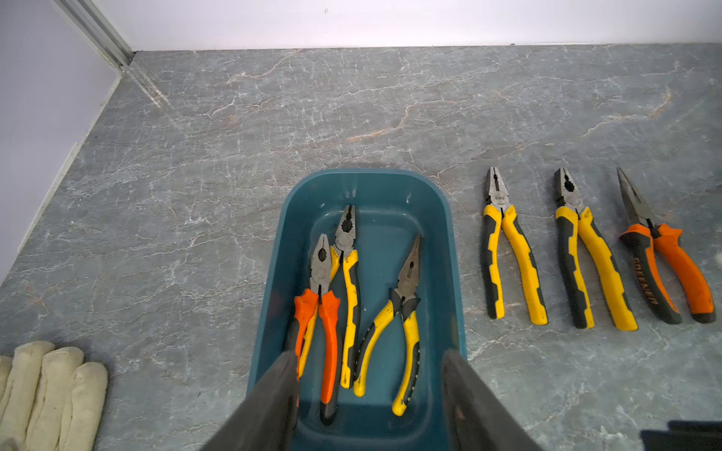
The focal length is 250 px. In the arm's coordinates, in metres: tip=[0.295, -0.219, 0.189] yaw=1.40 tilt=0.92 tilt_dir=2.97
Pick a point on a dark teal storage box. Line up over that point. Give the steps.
Dark teal storage box: at (402, 207)
Going straight down, the gripper lands at: (365, 358)
Offset right in the picture: about 0.046 m
Offset up in the picture: about 0.151 m
Picture right, in the arm's axes = (cos(yaw), sin(yaw)) = (cos(1.40), sin(1.40)) = (0.170, 0.985)
Picture up, in the arm's axes = (-sin(yaw), cos(yaw)) = (-0.985, 0.170)
Move = offset right * picture right + offset up * picture up = 0.046 * (0.170, 0.985) + 0.151 * (-0.985, 0.170) = (-0.141, 0.071) m
Target = tip + move = (0.295, -0.219) + (-0.141, 0.071) = (0.154, -0.148) m
Length of the move = sqrt((-0.141)^2 + 0.071^2) = 0.158 m
Lined up to begin with (within 0.02 m)? 0.158 >= 0.02, so no
